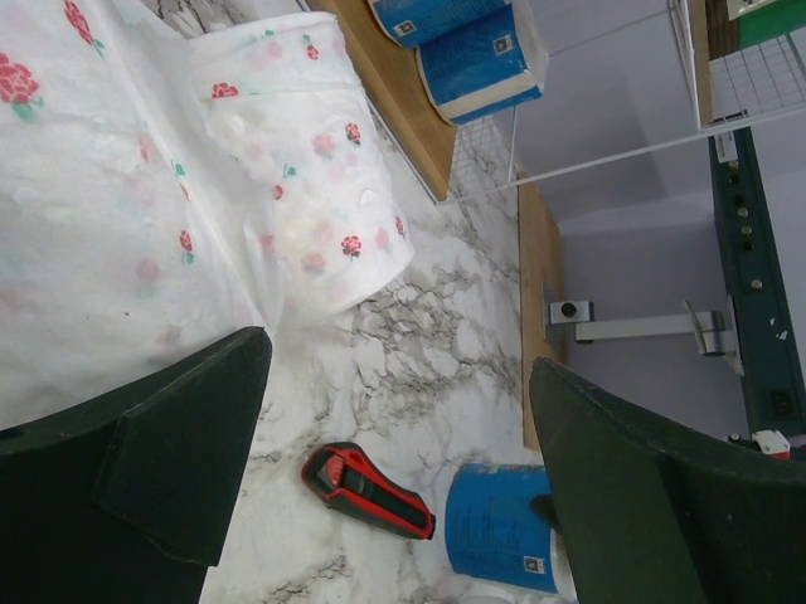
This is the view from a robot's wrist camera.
Operator: Numbering them 1 and 2 from the right in this photo, which gets number 1, the red-and-black utility knife at (340, 472) or the blue roll at (482, 68)?
Robot: The blue roll
Operator: Packing a shelf left to right in the order shown in the photo, does the blue roll at (482, 68) go in before or after the red-and-black utility knife at (340, 472)?
Robot: After
Operator: If the robot must leave behind whichever item appears nearer the top of the photo, which of the red-and-black utility knife at (340, 472) or the blue roll at (482, 68) does it take?
Robot: The red-and-black utility knife
